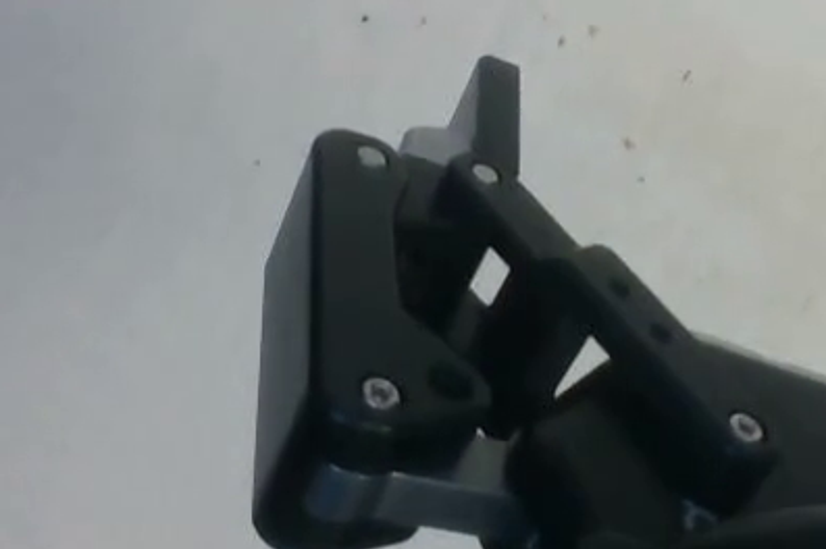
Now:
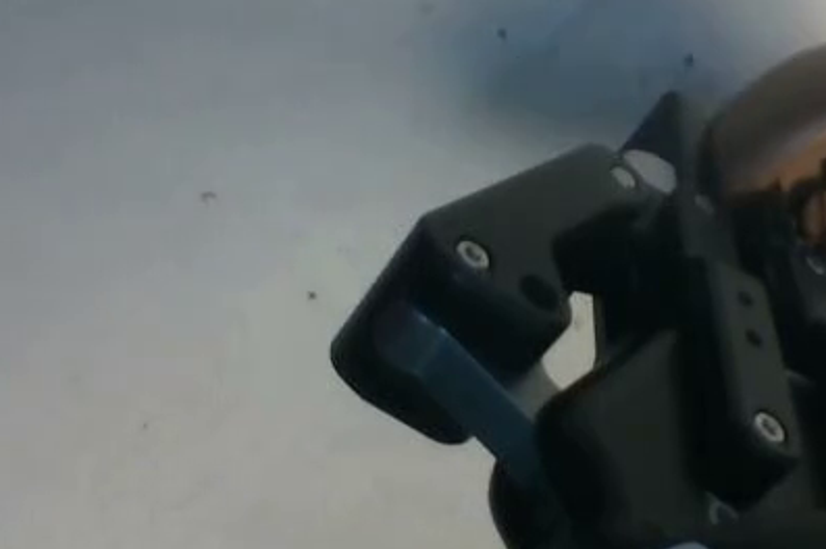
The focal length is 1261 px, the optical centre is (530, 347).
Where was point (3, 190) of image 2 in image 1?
out of view
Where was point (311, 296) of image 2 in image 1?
[365, 16]
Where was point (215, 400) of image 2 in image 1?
[309, 129]
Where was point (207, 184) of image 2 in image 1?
out of view
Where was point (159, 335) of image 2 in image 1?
[253, 65]
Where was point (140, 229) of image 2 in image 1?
out of view
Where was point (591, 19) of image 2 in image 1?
out of view
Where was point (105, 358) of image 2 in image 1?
[216, 91]
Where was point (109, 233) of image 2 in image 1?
out of view
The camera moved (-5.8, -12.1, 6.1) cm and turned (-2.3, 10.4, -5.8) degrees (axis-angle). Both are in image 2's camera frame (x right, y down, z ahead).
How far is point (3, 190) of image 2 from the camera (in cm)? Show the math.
Match in image 1: out of view, so can't triangulate
Depth: about 29.4 cm
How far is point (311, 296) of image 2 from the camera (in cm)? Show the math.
Match in image 1: (365, 16)
Lens distortion: small
Corrected for the turn = (365, 16) rotated by (2.3, -10.4, 5.8) degrees = (160, -81)
Disparity in y = -81 - 296 = -377 px
Pixels from centre = -81 - 347 = -428 px
Depth = (focal length * move down - pixels from centre * move ahead) / disparity = (1261 * (-12.1) - (-428) * 6.1) / (-377) = (-15258.1 - (-2610.8)) / (-377) = -12647.3 / (-377) = 33.5 cm
